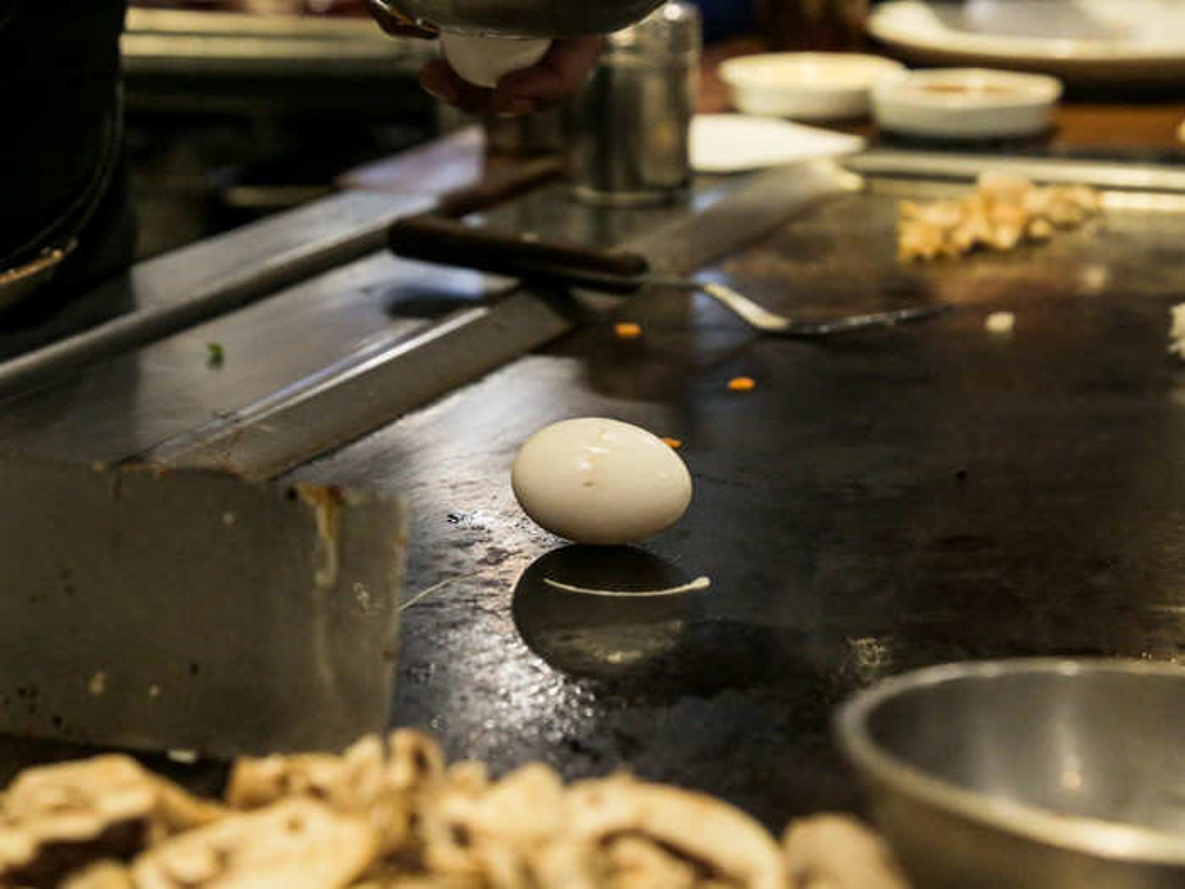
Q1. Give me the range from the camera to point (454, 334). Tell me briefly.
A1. Close to 109.8 cm.

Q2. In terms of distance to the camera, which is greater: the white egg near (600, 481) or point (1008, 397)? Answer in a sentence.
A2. The farther one is point (1008, 397).

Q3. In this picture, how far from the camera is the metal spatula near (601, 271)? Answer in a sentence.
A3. The metal spatula near (601, 271) sits about 115.7 cm away.

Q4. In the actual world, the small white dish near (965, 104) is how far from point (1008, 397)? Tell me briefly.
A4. roughly 41.4 cm

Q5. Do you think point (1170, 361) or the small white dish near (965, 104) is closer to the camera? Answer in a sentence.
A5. That's point (1170, 361).

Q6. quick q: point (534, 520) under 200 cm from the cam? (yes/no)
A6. Yes.

